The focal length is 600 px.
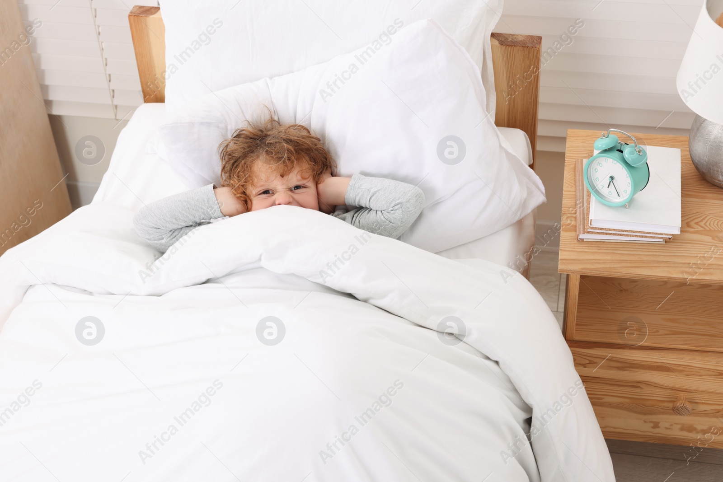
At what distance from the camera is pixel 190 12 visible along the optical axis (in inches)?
51.5

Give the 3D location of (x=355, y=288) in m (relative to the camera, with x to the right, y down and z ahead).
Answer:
(-0.01, 0.07, 0.92)

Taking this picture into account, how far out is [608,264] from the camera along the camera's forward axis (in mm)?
1053

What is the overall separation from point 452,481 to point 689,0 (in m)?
1.21

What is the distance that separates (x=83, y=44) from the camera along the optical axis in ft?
5.62

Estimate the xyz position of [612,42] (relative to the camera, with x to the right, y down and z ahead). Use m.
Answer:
(0.60, -0.48, 1.44)

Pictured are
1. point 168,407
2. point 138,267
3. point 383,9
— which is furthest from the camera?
point 383,9

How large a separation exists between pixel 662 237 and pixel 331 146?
0.64 meters

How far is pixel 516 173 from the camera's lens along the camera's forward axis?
124 centimetres

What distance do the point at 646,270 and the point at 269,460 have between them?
717 mm

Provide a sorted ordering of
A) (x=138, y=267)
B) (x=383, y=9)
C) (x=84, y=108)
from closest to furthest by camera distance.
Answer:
1. (x=138, y=267)
2. (x=383, y=9)
3. (x=84, y=108)

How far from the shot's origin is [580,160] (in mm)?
1246

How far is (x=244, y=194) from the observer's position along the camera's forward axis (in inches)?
46.2

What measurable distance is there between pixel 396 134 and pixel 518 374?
0.50 m

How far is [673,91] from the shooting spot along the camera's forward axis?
4.81 ft

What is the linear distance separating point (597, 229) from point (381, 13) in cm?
61

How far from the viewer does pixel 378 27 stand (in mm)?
1241

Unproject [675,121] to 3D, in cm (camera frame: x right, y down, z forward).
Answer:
(80, -30, 151)

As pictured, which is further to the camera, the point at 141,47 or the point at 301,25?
the point at 141,47

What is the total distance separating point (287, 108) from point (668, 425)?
100 cm

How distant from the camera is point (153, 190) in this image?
1.37m

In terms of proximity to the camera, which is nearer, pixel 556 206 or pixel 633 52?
pixel 633 52

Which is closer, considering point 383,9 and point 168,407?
point 168,407
